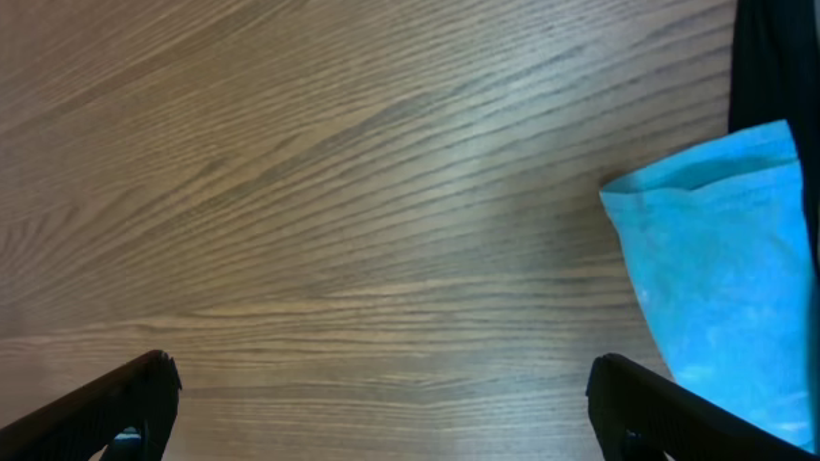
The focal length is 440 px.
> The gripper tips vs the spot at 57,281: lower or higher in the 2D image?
Lower
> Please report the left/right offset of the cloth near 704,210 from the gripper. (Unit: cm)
Right: 16.4 cm
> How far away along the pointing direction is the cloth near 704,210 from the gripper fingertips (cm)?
13.3 cm
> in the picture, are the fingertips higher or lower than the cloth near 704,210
Lower
